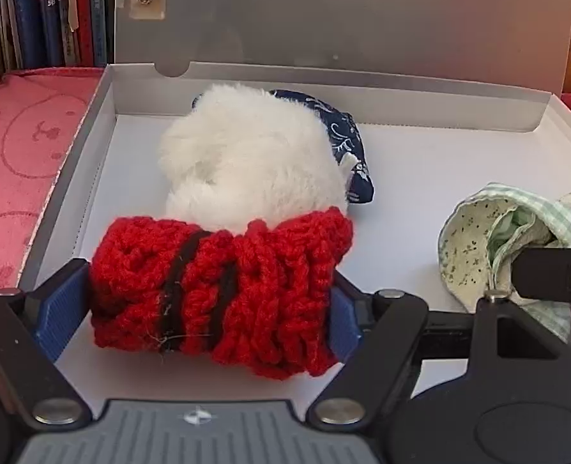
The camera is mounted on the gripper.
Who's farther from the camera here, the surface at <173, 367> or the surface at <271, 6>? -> The surface at <271, 6>.
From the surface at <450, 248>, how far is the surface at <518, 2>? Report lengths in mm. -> Around 199 mm.
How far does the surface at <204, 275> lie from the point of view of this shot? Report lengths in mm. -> Around 125 mm.
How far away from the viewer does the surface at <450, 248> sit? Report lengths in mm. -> Around 198 mm.
